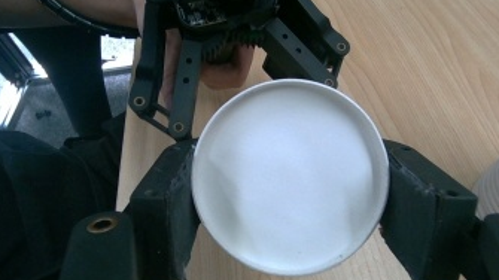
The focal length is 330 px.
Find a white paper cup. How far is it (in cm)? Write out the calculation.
Pixel: (291, 167)
Edge pixels: (192, 177), (388, 177)
Span in the image = 388 − 192 = 196 px
True span ≈ 5.4 cm
Distance from the camera = focal length × true span / span in the image = 330 × 5.4 / 196 = 9.1 cm
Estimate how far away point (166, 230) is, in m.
0.07
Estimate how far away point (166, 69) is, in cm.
18.0
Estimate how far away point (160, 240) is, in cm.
7.3
